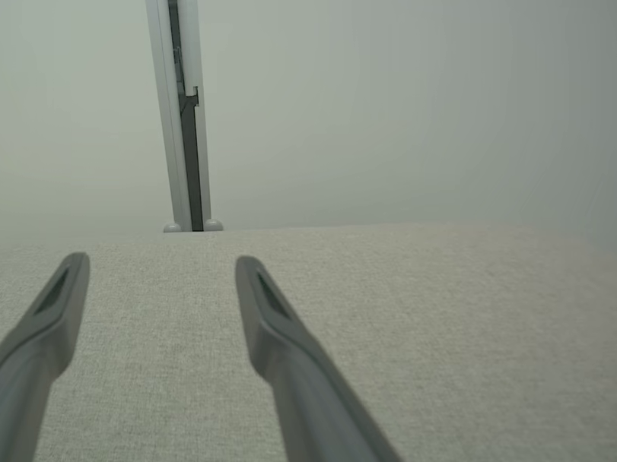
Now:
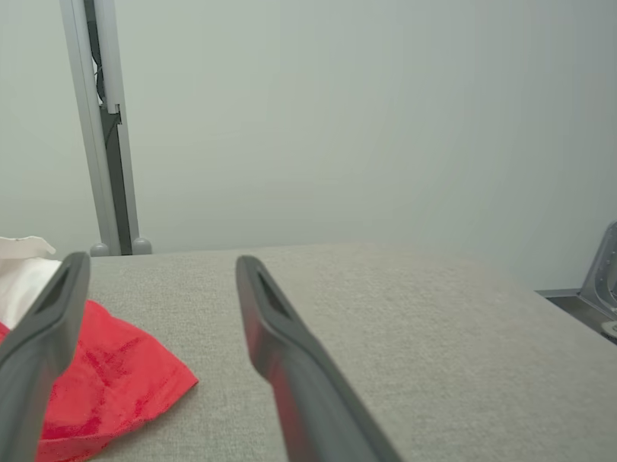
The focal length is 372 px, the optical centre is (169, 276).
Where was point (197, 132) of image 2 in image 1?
[274, 112]
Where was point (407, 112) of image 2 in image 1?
[503, 87]
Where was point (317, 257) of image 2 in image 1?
[410, 234]
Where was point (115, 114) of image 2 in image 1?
[192, 96]
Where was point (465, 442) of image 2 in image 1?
[580, 406]
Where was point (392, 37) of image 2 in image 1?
[488, 8]
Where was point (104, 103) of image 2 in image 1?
[182, 86]
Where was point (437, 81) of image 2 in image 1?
[537, 54]
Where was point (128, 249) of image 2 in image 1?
[200, 228]
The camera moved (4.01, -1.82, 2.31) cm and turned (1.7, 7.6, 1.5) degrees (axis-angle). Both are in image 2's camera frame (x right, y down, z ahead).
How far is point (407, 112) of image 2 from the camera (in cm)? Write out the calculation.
Same point in image 1: (503, 87)
Lens distortion: too large to triangulate
Depth by eye ≈ 62.5 cm
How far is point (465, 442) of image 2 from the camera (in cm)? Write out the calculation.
Same point in image 1: (580, 406)
Lens distortion: too large to triangulate
Depth by eye ≈ 19.6 cm
